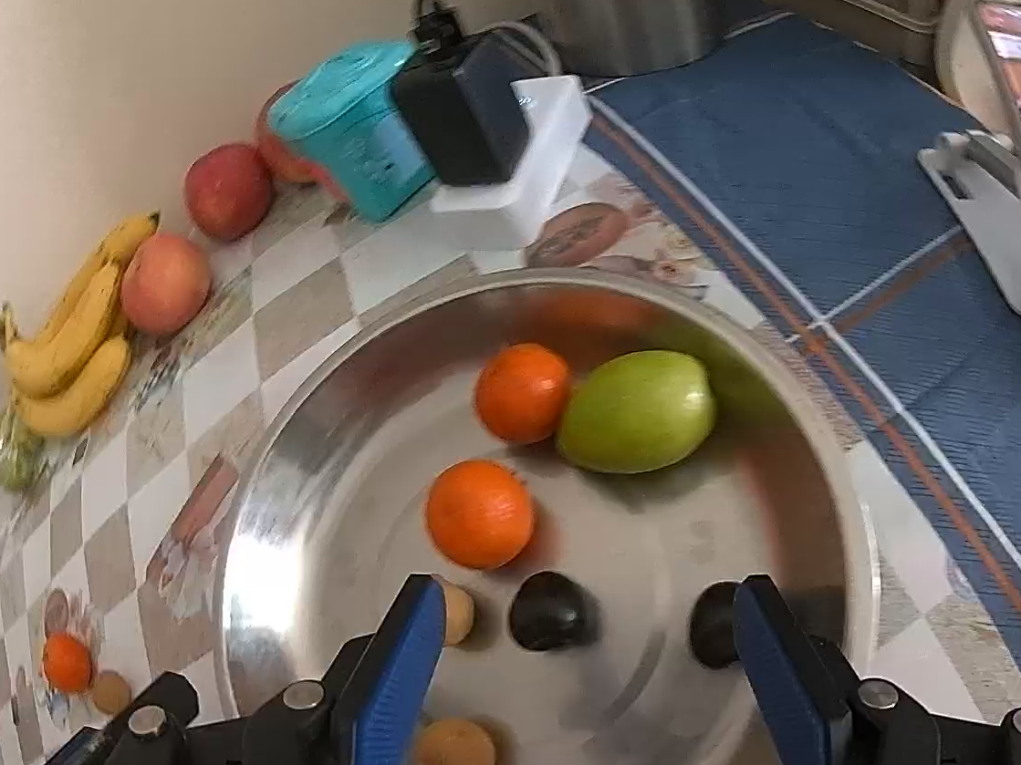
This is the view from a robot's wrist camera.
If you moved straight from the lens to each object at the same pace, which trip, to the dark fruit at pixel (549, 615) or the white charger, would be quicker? the dark fruit
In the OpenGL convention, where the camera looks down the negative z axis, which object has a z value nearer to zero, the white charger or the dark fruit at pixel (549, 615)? the dark fruit
